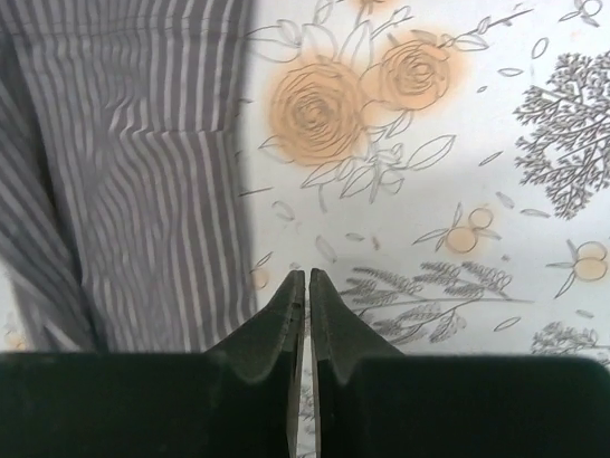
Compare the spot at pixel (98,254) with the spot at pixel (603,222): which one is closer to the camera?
The spot at pixel (603,222)

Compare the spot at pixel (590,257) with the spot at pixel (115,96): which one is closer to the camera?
The spot at pixel (590,257)

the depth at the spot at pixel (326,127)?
18.0 cm

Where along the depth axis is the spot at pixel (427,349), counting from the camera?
18.4 cm

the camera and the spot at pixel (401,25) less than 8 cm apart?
Nope

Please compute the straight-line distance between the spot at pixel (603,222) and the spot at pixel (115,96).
21.0 cm

